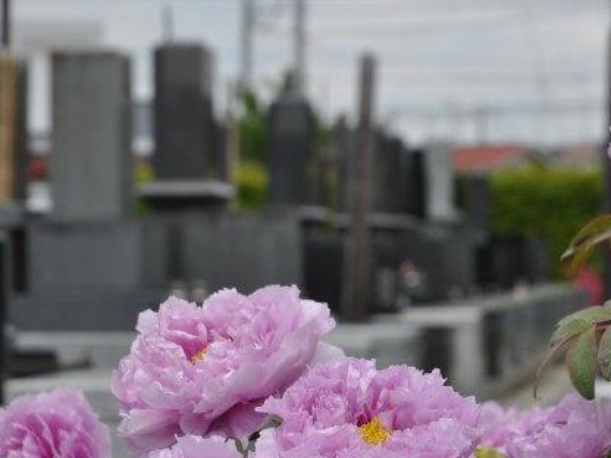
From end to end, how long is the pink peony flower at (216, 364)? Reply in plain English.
I'd guess 0.17 m.
